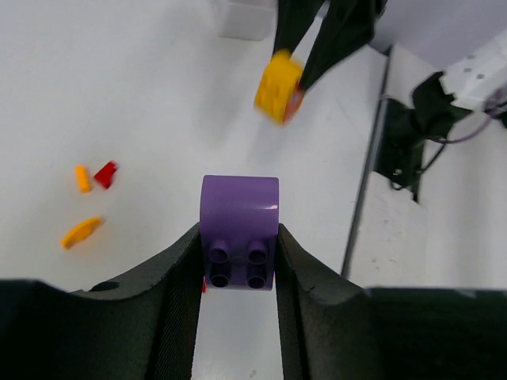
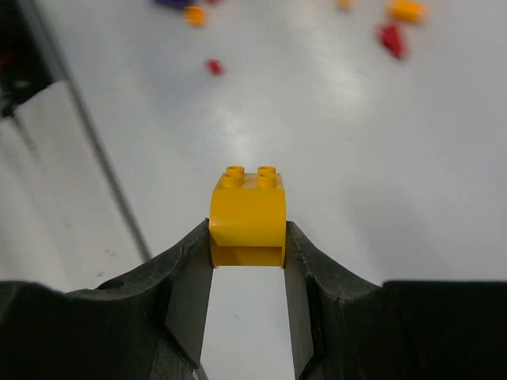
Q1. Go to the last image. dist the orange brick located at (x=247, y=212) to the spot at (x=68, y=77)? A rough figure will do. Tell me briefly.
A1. Close to 41 centimetres.

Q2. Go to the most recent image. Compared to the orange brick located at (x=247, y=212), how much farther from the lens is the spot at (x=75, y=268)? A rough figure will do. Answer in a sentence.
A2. That's about 30 centimetres.

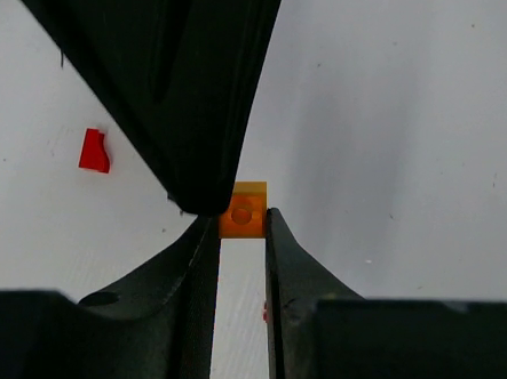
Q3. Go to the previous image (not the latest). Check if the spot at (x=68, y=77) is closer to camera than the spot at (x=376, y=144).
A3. no

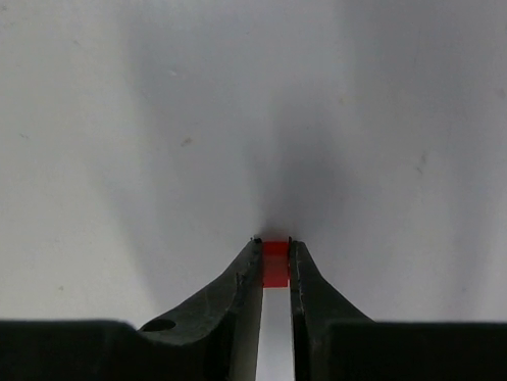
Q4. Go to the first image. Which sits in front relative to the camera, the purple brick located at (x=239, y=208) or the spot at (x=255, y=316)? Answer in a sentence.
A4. I'd say the purple brick located at (x=239, y=208).

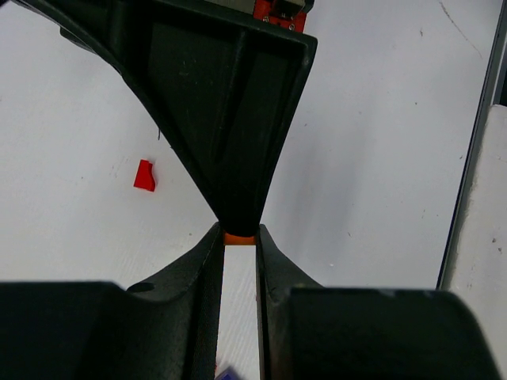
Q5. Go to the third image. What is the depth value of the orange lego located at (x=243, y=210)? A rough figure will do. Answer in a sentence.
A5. The camera is 14 centimetres from the orange lego located at (x=243, y=210).

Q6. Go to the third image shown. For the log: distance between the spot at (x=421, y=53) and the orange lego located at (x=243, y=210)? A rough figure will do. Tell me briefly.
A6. About 30 centimetres.

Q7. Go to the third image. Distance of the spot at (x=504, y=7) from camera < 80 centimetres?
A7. yes

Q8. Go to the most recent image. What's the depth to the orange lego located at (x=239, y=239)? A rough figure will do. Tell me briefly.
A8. 13 centimetres or so.

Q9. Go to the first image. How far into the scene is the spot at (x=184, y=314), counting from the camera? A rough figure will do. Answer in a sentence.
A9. It's roughly 10 centimetres from the lens.

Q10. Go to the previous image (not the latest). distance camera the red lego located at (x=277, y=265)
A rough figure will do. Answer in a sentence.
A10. It's 14 centimetres away.

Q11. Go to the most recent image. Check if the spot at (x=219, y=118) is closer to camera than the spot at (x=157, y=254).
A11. yes

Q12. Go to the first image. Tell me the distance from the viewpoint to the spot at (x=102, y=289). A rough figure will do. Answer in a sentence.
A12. The depth is 7 centimetres.

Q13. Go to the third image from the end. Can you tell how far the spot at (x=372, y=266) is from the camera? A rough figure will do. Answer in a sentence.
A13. Its depth is about 35 centimetres.

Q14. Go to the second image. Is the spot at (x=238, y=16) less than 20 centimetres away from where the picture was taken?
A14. no

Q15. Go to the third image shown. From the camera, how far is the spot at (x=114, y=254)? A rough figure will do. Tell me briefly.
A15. Maybe 35 centimetres.

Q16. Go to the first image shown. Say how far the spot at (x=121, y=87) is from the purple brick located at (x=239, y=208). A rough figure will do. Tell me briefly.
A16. Straight line: 43 centimetres.

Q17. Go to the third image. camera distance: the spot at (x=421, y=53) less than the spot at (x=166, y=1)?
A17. no

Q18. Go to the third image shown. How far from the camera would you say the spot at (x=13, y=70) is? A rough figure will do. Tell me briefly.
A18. Somewhere near 37 centimetres.

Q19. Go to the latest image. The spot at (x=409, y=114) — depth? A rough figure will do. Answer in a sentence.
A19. It's 37 centimetres away.

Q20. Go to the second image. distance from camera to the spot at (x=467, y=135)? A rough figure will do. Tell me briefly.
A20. Roughly 29 centimetres from the viewpoint.

